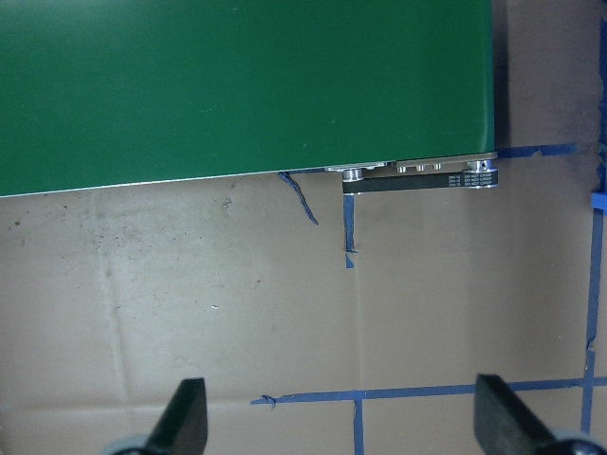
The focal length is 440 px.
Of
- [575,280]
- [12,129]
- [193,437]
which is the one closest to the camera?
[193,437]

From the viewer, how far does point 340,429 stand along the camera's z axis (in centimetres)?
46.9

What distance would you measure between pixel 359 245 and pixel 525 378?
0.729ft

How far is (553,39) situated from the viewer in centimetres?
39.3

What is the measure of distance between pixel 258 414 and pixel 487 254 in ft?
0.947

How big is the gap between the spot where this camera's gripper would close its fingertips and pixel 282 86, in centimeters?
24.7

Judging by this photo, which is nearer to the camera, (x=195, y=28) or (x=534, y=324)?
(x=195, y=28)

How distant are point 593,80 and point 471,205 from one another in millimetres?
154

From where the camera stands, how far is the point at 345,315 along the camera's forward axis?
0.446 m

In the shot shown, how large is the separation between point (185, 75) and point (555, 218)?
359mm

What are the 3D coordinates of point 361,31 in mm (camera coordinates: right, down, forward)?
(42, -147, 332)

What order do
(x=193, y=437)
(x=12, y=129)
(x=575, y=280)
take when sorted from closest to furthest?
(x=193, y=437) < (x=12, y=129) < (x=575, y=280)

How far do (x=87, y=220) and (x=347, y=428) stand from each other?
1.124 ft

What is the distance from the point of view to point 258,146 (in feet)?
1.140

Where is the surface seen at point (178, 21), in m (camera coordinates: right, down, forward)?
(-0.096, -0.157, 0.335)

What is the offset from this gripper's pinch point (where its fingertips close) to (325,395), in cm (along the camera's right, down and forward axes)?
(1.0, 11.9, 30.2)

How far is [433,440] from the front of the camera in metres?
0.468

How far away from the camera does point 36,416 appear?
1.562ft

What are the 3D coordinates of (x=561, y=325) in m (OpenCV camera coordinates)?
(0.256, 0.098, 0.441)

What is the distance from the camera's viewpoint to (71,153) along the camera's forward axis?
1.157ft

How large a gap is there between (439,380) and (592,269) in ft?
0.610

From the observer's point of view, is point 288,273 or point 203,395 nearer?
point 203,395

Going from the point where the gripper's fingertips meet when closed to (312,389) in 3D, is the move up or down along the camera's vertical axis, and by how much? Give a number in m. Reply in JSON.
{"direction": "down", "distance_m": 0.111}

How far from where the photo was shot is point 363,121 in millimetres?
342

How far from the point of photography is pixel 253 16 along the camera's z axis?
0.332 metres

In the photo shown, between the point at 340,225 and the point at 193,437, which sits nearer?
the point at 193,437

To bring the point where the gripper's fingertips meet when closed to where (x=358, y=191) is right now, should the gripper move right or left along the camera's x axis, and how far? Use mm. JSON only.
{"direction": "right", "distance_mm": 33}
